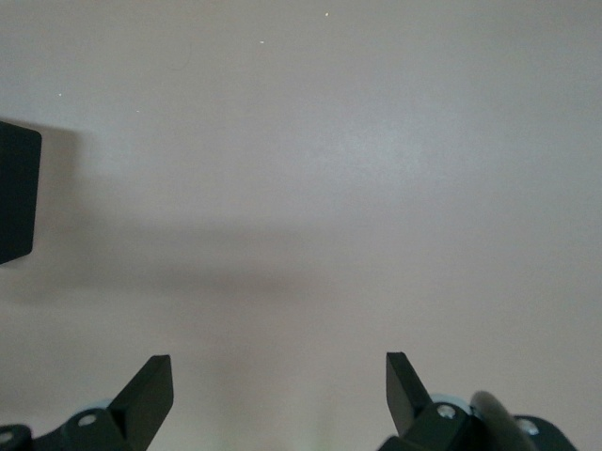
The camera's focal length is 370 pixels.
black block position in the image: (14,192)
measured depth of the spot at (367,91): 60.0 centimetres.
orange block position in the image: No orange block in view.
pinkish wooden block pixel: Can't see any pinkish wooden block.
